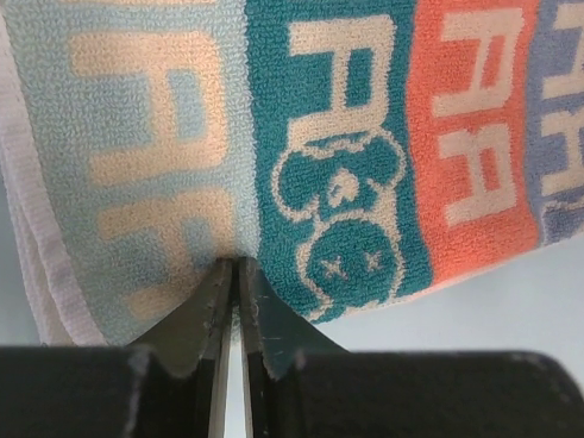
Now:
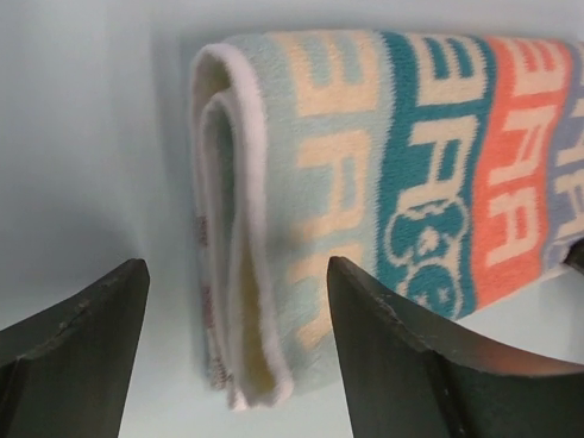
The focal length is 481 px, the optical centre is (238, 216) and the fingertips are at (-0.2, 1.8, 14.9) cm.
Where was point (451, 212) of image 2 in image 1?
[375, 149]
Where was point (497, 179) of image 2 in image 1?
[446, 108]
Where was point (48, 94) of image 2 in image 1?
out of view
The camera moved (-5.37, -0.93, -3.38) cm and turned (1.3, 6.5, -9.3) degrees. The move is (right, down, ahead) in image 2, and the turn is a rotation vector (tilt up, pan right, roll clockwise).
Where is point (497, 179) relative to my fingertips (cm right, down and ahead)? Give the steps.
Match in image 1: (446, 108)
Lens distortion: small
With the camera's turn undone = (446, 108) rotated by (-1.3, -6.5, 9.3) degrees = (396, 153)
Parallax in x = 396 - 497 = -101 px
Pixels from centre = 396 - 238 = 158 px
Depth = (focal length * move right - pixels from centre * move ahead) / parallax = (481 * (-5.37) - 158 * (-3.38)) / (-101) = (-2582.97 - (-534.04)) / (-101) = -2048.93 / (-101) = 20.3 cm
Right of the camera = (x - centre x) * depth / focal length = (497 - 238) * 20.3 / 481 = 10.9 cm
Down from the camera = (y - centre y) * depth / focal length = (179 - 216) * 20.3 / 481 = -1.6 cm
From the fingertips = (right, down, depth) - fingertips = (10.9, -1.6, 20.3) - (-0.2, 1.8, 14.9) = (11.1, -3.4, 5.4) cm
Is that point where the fingertips would close? no
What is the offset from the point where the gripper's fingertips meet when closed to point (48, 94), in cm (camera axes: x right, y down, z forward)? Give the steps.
Match in image 1: out of view, so can't triangulate
Depth ~ 13.1 cm
Right of the camera = (x - centre x) * depth / focal length = (48 - 238) * 13.1 / 481 = -5.2 cm
Down from the camera = (y - centre y) * depth / focal length = (94 - 216) * 13.1 / 481 = -3.3 cm
From the fingertips = (right, down, depth) - fingertips = (-5.2, -3.3, 13.1) - (-0.2, 1.8, 14.9) = (-5.0, -5.1, -1.8) cm
Is that point where the fingertips would close? no
